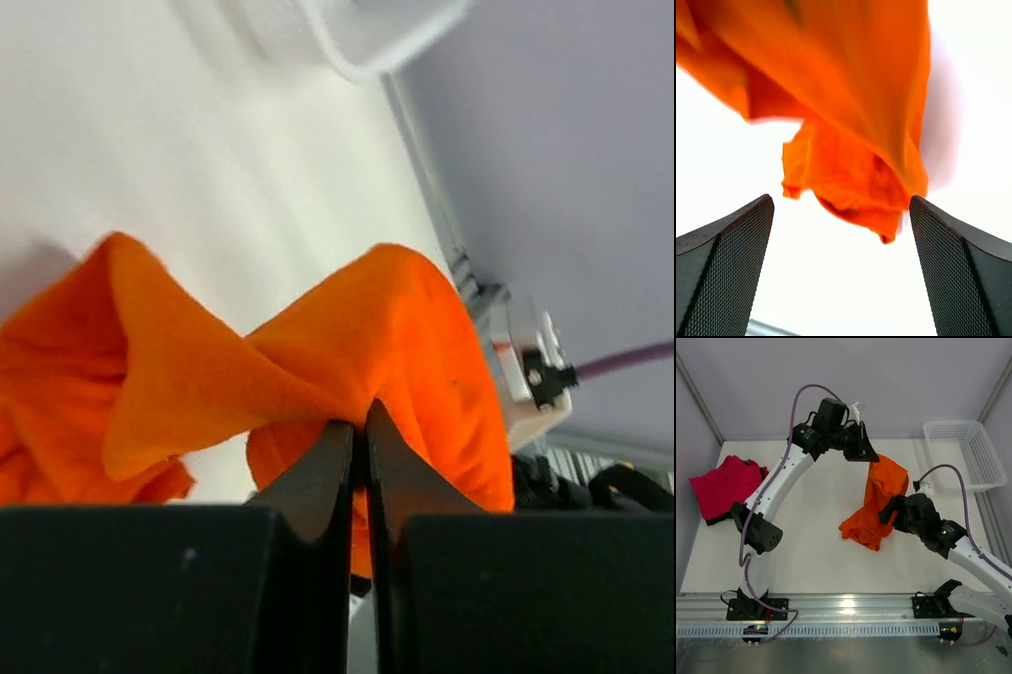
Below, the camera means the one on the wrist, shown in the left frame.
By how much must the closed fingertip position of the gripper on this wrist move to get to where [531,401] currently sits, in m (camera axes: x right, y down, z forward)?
(0.085, 0.011, 0.104)

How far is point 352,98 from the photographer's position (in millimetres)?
558

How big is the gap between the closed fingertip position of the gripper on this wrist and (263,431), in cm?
2.7

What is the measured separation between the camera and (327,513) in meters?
0.074

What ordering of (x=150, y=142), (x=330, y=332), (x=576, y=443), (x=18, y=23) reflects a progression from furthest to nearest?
(x=576, y=443), (x=150, y=142), (x=18, y=23), (x=330, y=332)

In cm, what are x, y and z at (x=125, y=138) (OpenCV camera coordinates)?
(-15.3, -14.4, 40.7)

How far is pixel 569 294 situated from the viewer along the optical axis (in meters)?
0.726

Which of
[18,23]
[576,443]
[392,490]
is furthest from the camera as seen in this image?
[576,443]

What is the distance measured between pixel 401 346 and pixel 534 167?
57.0 cm

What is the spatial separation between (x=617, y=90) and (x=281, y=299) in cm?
39.6

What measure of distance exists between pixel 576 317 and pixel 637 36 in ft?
1.180

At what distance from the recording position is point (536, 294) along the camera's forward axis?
0.759 meters

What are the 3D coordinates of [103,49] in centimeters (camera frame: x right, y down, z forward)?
(-16.3, -20.1, 39.2)

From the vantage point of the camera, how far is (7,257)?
0.362 m

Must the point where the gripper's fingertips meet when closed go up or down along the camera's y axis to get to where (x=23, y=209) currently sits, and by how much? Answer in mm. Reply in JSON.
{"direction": "up", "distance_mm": 101}

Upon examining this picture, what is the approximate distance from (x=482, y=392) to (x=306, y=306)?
0.249 ft

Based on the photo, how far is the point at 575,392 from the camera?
2.741 feet

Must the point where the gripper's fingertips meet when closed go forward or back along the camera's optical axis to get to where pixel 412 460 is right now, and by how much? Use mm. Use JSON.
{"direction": "back", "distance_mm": 51}

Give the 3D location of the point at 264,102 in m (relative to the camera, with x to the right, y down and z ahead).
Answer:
(-0.063, -0.205, 0.486)

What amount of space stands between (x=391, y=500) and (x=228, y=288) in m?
0.412

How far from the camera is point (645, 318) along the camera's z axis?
0.678 m

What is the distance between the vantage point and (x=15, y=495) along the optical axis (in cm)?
34.4

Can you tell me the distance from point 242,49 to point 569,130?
357mm

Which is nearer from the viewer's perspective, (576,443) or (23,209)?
(23,209)

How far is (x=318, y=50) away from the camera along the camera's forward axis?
39.7 cm

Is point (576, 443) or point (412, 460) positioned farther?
point (576, 443)

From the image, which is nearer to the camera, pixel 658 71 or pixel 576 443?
pixel 658 71
